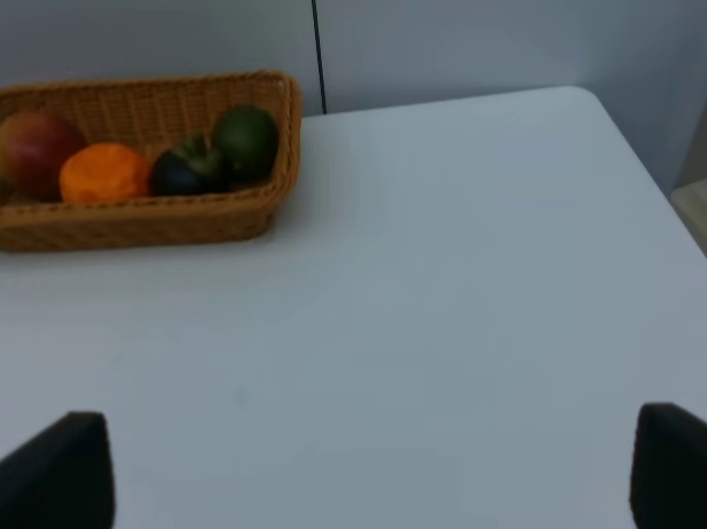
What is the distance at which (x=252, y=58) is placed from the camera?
2.310 feet

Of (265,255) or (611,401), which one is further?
(265,255)

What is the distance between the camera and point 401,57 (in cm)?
71.7

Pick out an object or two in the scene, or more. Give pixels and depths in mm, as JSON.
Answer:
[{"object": "tan basket", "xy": [134, 223], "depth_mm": 540}]

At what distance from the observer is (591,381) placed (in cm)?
46.5

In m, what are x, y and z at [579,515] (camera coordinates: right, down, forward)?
(0.130, 0.145, 0.402)

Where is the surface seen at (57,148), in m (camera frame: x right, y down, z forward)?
(-0.252, -0.099, 0.593)

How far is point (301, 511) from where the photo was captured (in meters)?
0.413

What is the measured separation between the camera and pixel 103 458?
0.381 feet

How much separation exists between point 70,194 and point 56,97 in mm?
146

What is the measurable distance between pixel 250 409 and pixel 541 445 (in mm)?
190

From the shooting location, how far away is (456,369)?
0.479 meters

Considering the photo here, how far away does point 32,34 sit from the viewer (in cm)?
66.7

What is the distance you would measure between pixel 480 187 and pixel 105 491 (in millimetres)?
533

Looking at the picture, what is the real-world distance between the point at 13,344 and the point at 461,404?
332mm

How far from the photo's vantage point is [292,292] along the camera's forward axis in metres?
0.538

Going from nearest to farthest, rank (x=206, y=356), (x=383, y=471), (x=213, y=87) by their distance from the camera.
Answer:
1. (x=383, y=471)
2. (x=206, y=356)
3. (x=213, y=87)

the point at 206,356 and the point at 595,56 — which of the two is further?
the point at 595,56
